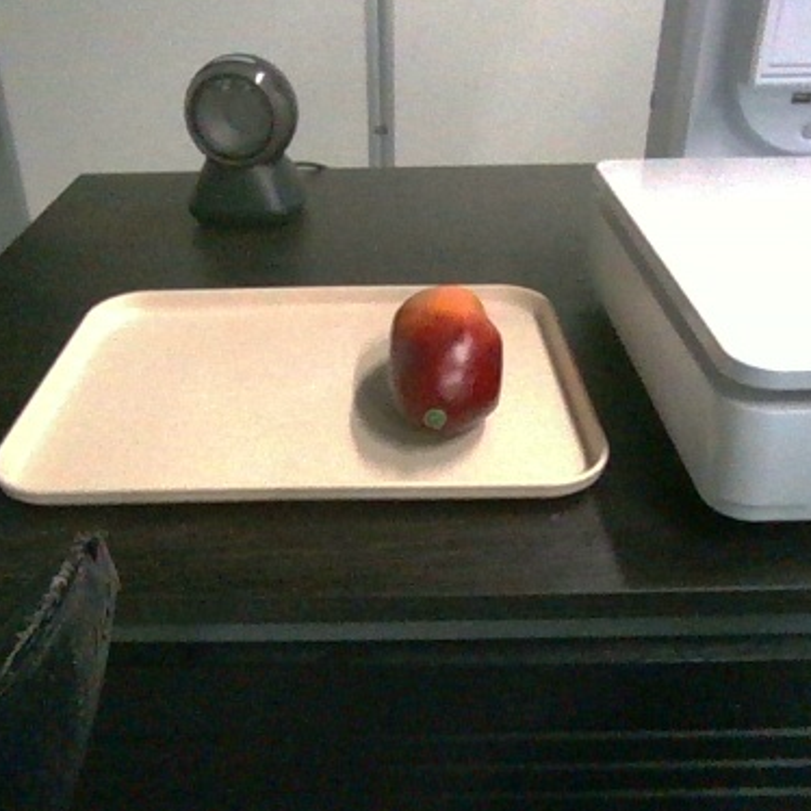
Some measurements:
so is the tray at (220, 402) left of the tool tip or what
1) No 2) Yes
2

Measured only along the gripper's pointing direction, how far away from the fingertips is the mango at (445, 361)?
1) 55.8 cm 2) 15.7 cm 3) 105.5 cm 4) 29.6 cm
4

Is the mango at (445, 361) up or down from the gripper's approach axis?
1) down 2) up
1

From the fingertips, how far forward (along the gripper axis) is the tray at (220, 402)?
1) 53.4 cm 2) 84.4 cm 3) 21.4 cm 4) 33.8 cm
4

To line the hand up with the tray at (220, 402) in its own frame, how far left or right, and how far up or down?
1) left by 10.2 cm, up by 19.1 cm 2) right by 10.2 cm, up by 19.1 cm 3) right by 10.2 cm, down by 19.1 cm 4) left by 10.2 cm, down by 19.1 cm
4

